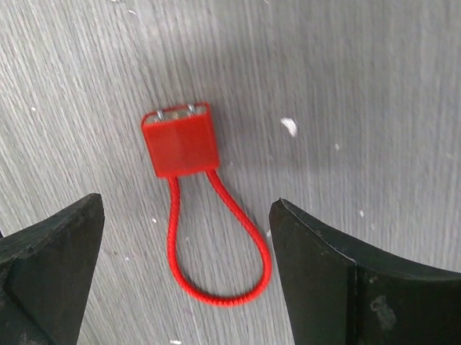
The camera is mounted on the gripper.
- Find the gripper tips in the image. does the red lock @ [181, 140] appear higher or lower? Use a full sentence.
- The red lock @ [181, 140] is higher in the image.
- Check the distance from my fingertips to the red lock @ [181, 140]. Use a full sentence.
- The distance separating the red lock @ [181, 140] from the fingertips is 1.2 inches.
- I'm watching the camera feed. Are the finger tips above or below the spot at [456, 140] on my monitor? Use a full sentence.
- The finger tips appear below the spot at [456, 140] in the photo.
